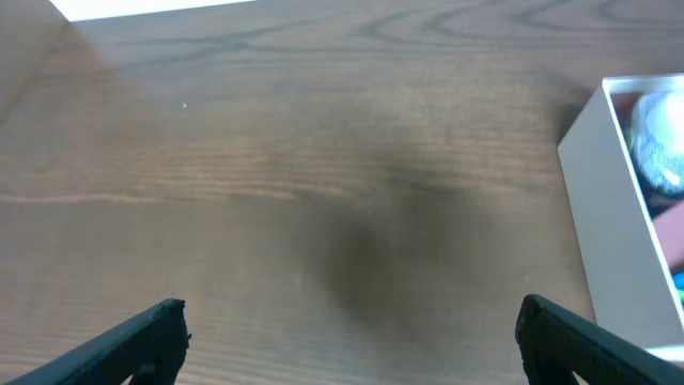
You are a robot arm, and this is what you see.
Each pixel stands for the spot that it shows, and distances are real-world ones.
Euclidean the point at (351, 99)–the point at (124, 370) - 15 inches
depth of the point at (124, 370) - 3 inches
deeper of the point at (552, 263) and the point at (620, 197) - The point at (552, 263)
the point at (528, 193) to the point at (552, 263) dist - 3 inches
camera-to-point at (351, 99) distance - 16 inches
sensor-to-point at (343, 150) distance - 15 inches
